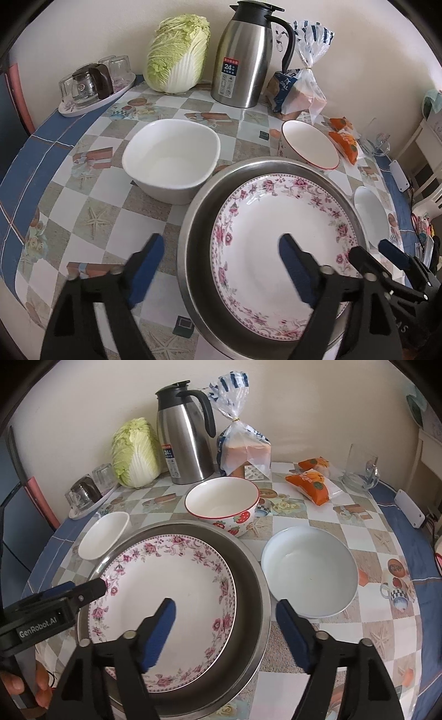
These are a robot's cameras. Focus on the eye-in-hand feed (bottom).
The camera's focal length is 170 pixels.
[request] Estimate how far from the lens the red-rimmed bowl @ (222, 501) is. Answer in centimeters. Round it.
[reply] 30 centimeters
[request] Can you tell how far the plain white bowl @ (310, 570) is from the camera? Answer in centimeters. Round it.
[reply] 20 centimeters
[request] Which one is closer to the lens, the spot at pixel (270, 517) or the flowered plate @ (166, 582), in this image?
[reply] the flowered plate @ (166, 582)
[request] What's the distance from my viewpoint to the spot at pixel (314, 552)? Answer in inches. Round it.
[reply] 8 inches
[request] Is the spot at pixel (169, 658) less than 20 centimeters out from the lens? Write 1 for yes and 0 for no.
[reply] 1
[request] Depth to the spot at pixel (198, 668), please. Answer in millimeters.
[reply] 115 millimeters
